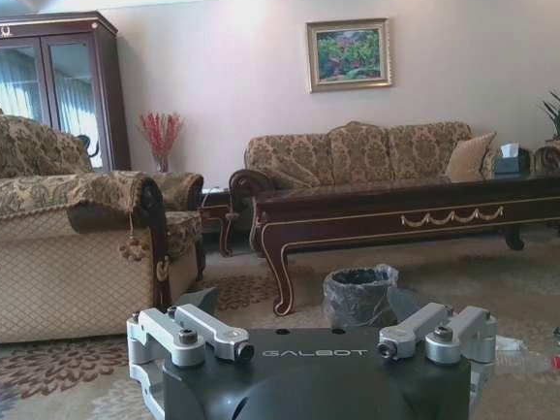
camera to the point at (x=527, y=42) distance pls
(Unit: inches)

141.4

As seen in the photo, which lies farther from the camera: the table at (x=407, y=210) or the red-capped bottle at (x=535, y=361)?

table

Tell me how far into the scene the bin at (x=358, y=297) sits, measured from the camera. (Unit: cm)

111.8

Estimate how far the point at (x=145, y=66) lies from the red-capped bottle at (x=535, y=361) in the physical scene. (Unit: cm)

358.9

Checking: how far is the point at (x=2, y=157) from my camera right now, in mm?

1466

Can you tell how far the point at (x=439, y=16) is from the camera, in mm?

3548

